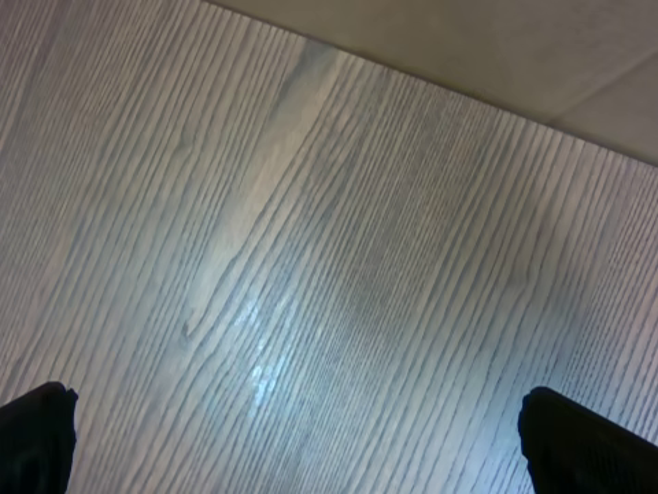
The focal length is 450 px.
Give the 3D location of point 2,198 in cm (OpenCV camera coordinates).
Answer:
(-27.5, -4.1, 35.8)

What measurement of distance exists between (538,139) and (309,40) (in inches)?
7.72

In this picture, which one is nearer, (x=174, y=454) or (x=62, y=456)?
(x=62, y=456)

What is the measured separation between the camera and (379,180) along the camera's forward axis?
1.149 ft

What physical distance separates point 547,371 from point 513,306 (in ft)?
0.177

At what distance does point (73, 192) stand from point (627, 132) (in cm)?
44.0

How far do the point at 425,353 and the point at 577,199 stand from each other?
16.5cm

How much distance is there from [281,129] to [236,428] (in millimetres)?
239

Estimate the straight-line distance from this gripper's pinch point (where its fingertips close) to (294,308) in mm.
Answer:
254

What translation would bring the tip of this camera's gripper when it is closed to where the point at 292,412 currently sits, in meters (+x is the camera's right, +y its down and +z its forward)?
(-0.024, 0.094, 0.250)

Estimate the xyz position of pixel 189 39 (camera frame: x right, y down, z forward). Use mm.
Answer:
(-115, -172, 360)

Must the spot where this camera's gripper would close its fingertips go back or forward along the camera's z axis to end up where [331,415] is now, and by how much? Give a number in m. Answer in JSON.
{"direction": "forward", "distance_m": 0.249}

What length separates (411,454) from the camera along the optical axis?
0.341 metres

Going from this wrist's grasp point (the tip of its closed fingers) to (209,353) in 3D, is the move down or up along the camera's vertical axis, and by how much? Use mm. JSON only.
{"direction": "down", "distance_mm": 50}

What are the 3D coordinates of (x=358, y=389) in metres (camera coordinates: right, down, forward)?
(0.022, 0.109, 0.344)

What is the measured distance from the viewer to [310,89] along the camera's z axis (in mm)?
355

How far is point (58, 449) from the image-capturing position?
0.278 ft

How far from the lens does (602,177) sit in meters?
0.346

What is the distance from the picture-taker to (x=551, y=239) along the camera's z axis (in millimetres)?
345

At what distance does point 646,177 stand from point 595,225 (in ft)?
0.173

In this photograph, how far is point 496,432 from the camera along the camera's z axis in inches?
13.38

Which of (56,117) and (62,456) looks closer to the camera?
(62,456)

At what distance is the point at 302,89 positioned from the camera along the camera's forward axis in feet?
1.166

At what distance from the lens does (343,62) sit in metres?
0.356
